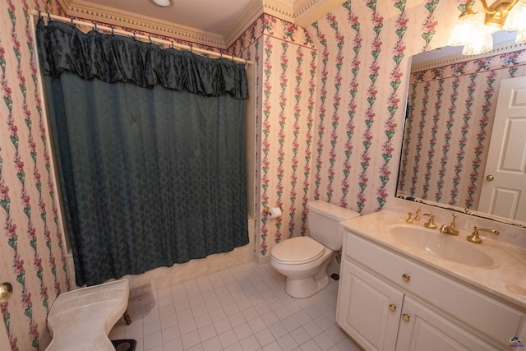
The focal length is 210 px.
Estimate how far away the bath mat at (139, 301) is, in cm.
168.8
